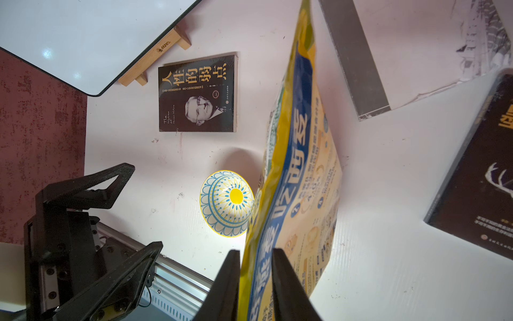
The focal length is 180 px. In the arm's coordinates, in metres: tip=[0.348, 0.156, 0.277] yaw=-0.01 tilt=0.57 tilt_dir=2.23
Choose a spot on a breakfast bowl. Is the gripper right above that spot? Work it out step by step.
Breakfast bowl: at (226, 202)
Spot straight below the gripper: (254, 260)
Gap right in the picture ≈ -0.167 m
Gap up in the picture ≈ -0.050 m, after correcting for the viewing angle (in raw pixels, the point is above the landing spot)
Picture right, in the arm's axes = (cos(yaw), sin(yaw)) = (cos(-0.01), sin(-0.01)) = (1.000, -0.010)
Picture up, in the arm's axes = (-sin(yaw), cos(yaw)) = (0.010, 1.000)
Move = gap right × picture right + gap up × picture up = -0.167 × (1.000, -0.010) + (-0.050) × (0.010, 1.000) = (-0.168, -0.048) m
New position = tip + move = (0.348, 0.156) + (-0.168, -0.048) = (0.180, 0.108) m
Length of the move = √((-0.168)² + (-0.048)²) = 0.175 m
Lined up (within 0.02 m)? 0.175 ≥ 0.02, so no
